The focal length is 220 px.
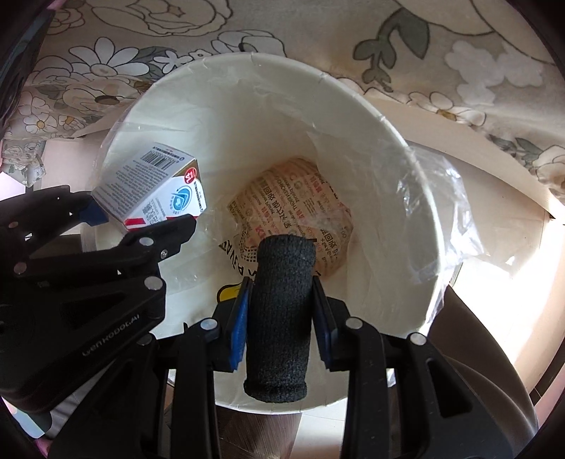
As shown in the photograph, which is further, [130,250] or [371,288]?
[371,288]

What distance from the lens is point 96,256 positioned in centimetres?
6.0

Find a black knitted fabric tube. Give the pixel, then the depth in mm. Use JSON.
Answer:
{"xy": [280, 317], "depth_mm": 91}

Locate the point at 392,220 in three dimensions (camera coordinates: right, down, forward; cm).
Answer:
(5.5, -0.5, 9.6)

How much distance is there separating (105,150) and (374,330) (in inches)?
8.17

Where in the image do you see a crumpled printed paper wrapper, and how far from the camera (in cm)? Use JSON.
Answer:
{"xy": [300, 208], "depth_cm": 37.3}

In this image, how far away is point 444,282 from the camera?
3.20 inches

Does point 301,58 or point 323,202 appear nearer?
point 301,58

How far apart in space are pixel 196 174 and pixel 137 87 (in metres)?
0.104

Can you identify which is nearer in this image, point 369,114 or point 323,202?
point 369,114

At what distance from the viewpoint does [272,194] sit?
0.382m

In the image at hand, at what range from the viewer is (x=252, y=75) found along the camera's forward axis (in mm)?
107

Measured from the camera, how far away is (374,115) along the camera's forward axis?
0.258ft

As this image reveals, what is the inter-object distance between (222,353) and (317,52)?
134 millimetres

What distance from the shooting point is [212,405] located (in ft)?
0.141

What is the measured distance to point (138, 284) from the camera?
0.062 metres

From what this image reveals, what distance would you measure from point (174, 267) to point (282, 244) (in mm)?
167

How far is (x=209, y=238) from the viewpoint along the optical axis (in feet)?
0.935

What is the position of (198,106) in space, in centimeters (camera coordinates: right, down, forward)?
(-6.7, -10.3, 14.9)
